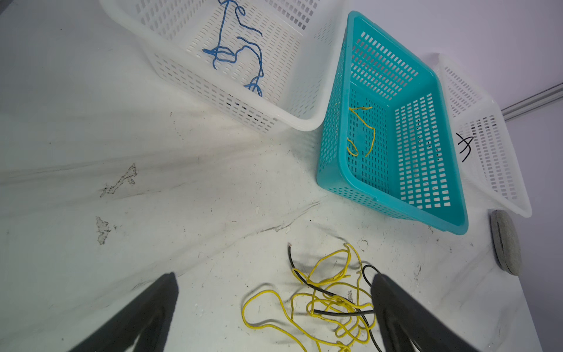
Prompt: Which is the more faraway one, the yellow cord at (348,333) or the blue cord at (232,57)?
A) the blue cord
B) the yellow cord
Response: A) the blue cord

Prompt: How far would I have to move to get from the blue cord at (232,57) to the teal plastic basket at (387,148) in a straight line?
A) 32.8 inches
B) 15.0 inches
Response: B) 15.0 inches

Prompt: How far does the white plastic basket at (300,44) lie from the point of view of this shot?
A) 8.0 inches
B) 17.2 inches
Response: B) 17.2 inches

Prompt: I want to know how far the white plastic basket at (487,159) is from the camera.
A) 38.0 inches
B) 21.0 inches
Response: B) 21.0 inches

